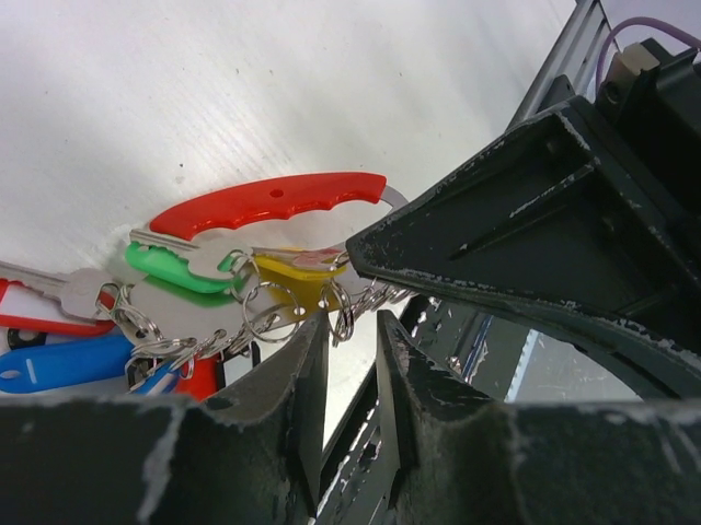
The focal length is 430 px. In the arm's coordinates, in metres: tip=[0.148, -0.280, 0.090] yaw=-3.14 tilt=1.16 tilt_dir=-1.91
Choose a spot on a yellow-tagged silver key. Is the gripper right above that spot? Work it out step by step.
Yellow-tagged silver key: pixel (294, 275)
Spot straight below the gripper: (342, 317)
Offset right in the picture ≈ -0.015 m
Offset up in the picture ≈ 0.014 m
Picture right, in the arm's axes = (cos(yaw), sin(yaw)) = (cos(-3.14), sin(-3.14)) = (-1.000, -0.002)
Picture up, in the arm's axes = (-sin(yaw), cos(yaw)) = (0.002, -1.000)
Move = offset right × picture right + offset up × picture up = -0.015 × (-1.000, -0.002) + 0.014 × (0.002, -1.000) = (0.015, -0.014) m
Goal = tip + move = (0.148, -0.280) + (0.015, -0.014) = (0.163, -0.294) m
Distance to move = √(0.015² + (-0.014)²) = 0.021 m
Lined up (within 0.02 m)? 0.021 ≥ 0.02, so no
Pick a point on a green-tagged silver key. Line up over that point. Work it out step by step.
Green-tagged silver key: pixel (165, 268)
Spot straight below the gripper: (342, 317)
Offset right in the picture ≈ -0.048 m
Offset up in the picture ≈ 0.018 m
Picture right, in the arm's axes = (cos(yaw), sin(yaw)) = (cos(-3.14), sin(-3.14)) = (-1.000, -0.002)
Picture up, in the arm's axes = (-sin(yaw), cos(yaw)) = (0.002, -1.000)
Move = offset right × picture right + offset up × picture up = -0.048 × (-1.000, -0.002) + 0.018 × (0.002, -1.000) = (0.048, -0.018) m
Goal = tip + move = (0.148, -0.280) + (0.048, -0.018) = (0.196, -0.298) m
Distance to move = √(0.048² + (-0.018)²) = 0.051 m
Lined up already (within 0.02 m)? 0.051 ≥ 0.02, so no
